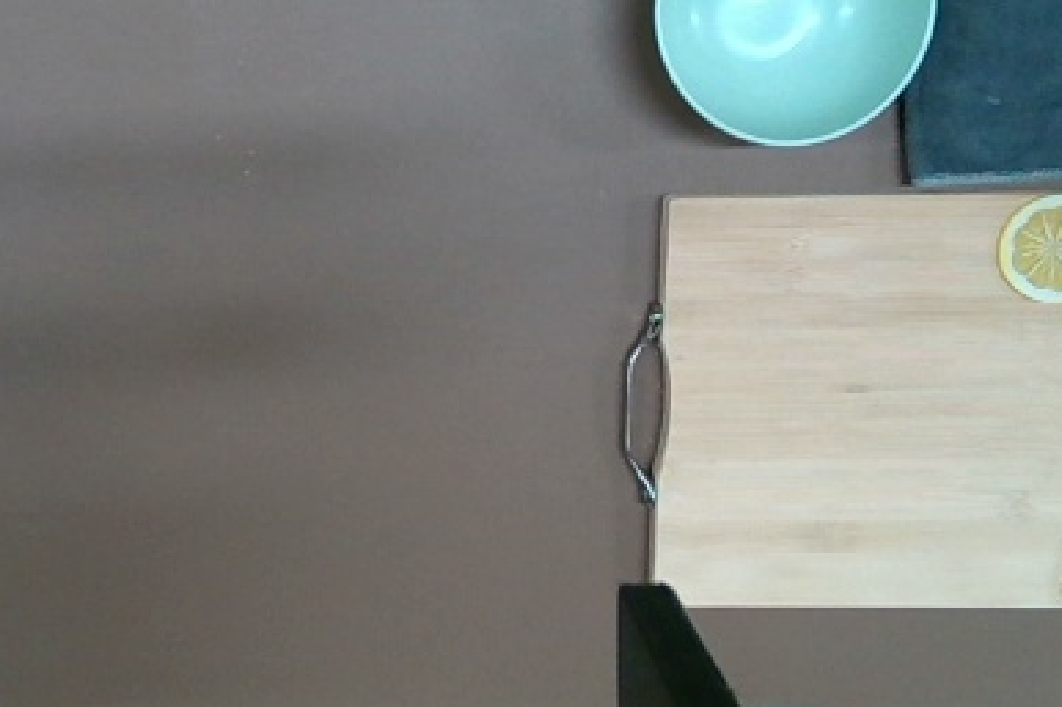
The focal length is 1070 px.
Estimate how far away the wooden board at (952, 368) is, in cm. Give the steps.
Real size: about 23.7 cm
Edge pixels: (951, 607), (954, 194)
Size in pixels = sqrt((954 - 951)^2 + (607 - 194)^2) = 413 px
Depth = focal length * real size / size in pixels = 1070 * 23.7 / 413 = 61.4 cm
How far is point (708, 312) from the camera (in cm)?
57.4
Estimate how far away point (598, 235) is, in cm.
57.8
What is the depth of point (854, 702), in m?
0.616
